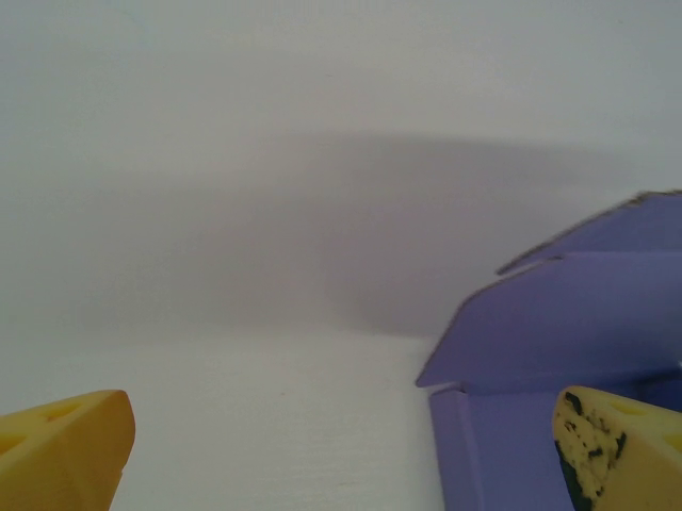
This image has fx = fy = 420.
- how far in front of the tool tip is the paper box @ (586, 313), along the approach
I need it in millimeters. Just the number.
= 86
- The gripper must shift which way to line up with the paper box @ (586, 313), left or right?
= right
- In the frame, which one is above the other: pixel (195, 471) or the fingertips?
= the fingertips
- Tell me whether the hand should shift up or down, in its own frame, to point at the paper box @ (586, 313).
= down
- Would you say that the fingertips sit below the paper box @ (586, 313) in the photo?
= yes
